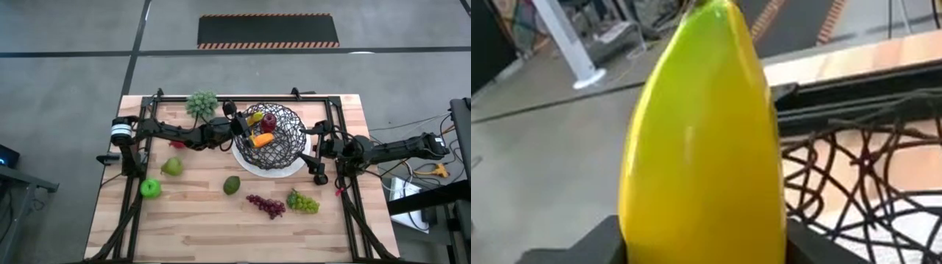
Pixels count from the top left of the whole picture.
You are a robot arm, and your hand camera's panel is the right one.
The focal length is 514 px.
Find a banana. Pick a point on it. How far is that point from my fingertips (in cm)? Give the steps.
Where the fingertips would meet: pixel (703, 239), depth ≈ 11.0 cm
Banana: pixel (702, 225), depth ≈ 8.4 cm
Forward = object depth − fingertip depth = 8.4 − 11.0 = -2.6 cm
Right of the fingertips ≈ -0.2 cm
Down from the fingertips ≈ -0.7 cm
Distance = √(forward² + right² + down²) = √((-2.6)² + (-0.2)² + (-0.7)²) = 2.7 cm
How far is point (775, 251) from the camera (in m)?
0.089
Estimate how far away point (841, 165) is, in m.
0.435
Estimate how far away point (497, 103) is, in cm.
463.4
